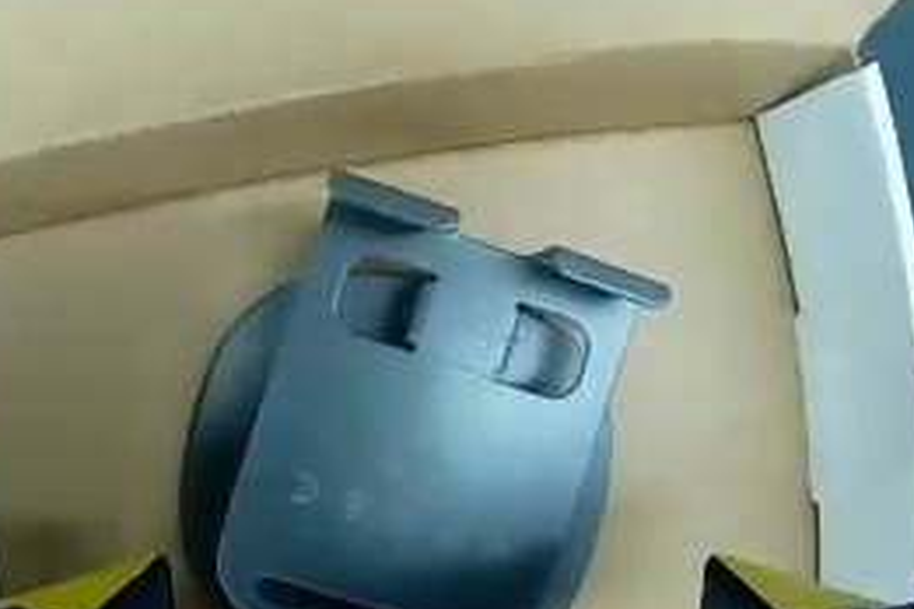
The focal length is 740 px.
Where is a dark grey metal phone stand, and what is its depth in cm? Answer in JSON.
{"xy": [397, 446], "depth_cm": 12.7}
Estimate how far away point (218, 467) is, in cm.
14.0
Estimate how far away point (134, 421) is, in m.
0.142
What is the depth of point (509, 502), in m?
0.129
